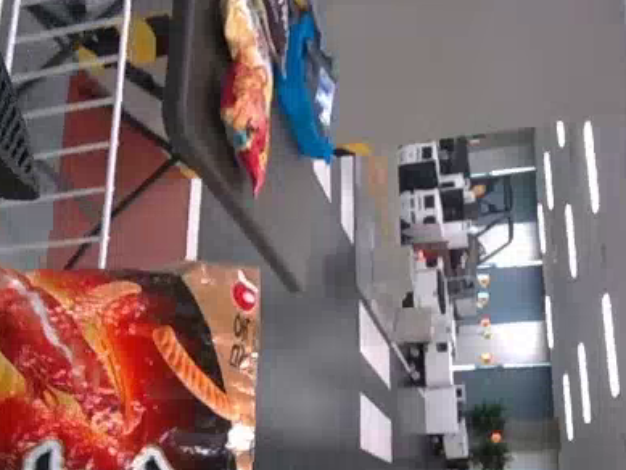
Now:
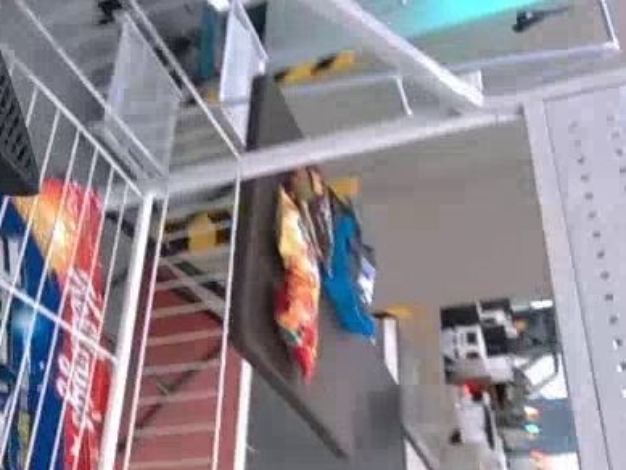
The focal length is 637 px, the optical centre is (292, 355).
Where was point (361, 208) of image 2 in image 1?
[322, 12]
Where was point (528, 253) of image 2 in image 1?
[502, 79]
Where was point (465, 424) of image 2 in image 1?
[418, 288]
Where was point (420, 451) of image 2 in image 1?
[373, 313]
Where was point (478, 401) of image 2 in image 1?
[432, 266]
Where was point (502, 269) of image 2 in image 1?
[472, 99]
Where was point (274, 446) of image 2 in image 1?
hidden
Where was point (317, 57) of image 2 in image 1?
out of view
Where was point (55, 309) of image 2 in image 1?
out of view
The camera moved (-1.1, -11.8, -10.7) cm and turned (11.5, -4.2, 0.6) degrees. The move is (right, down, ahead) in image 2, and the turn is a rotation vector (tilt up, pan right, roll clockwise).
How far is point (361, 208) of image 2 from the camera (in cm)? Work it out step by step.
Same point in image 1: (322, 12)
Lens distortion: small
With the camera's turn undone = (322, 12) rotated by (-11.5, 4.2, -0.6) degrees = (362, 161)
Shift in y = 161 - 208 = -47 px
Pixels from centre = 161 - 355 = -194 px
Depth = (focal length * move down - pixels from centre * move ahead) / shift = (637 * (-11.8) - (-194) * (-10.7)) / (-47) = (-7516.6 - 2075.8) / (-47) = -9592.4 / (-47) = 204.1 cm
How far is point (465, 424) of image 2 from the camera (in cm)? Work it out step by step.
Same point in image 1: (418, 288)
Lens distortion: small
With the camera's turn undone = (418, 288) rotated by (-11.5, 4.2, -0.6) degrees = (467, 415)
Shift in y = 415 - 424 = -9 px, too small to triangulate
Depth ≈ 742.1 cm
